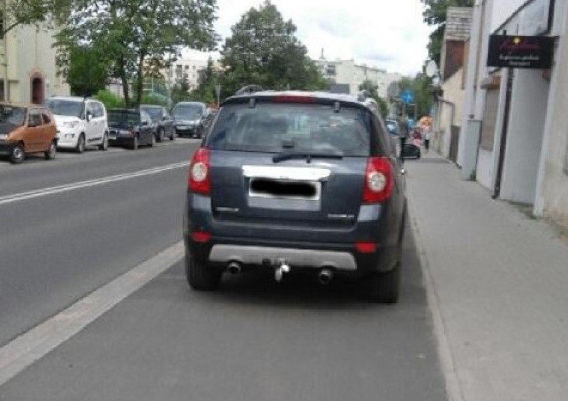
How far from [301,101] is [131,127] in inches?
1019

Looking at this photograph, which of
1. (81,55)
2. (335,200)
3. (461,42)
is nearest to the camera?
(335,200)

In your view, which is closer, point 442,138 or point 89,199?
point 89,199

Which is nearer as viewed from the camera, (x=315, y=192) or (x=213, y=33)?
(x=315, y=192)

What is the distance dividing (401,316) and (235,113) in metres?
2.17

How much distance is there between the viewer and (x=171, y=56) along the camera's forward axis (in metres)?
36.6

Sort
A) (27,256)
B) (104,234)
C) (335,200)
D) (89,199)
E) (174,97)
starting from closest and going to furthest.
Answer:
(335,200)
(27,256)
(104,234)
(89,199)
(174,97)

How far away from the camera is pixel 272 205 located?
6.30 m

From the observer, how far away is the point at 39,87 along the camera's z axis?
43.8 meters

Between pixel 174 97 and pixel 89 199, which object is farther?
pixel 174 97

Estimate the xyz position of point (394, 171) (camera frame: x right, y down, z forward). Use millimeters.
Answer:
(934, -243, 6824)

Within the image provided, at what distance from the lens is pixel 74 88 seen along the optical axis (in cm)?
4878

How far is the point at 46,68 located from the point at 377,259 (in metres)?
41.3

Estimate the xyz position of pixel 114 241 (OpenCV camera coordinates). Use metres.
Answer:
(-2.01, 0.49, 9.54)

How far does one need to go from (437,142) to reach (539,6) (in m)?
28.0

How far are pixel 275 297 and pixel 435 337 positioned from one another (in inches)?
65.4

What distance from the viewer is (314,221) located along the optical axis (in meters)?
6.27

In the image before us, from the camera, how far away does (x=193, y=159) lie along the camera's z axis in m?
6.61

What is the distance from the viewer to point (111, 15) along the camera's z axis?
34219mm

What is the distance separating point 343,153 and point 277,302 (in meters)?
1.45

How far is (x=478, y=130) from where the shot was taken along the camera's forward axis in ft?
72.8

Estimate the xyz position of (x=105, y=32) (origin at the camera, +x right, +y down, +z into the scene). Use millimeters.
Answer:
(-7504, -7069, 33906)

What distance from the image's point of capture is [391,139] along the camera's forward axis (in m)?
8.15
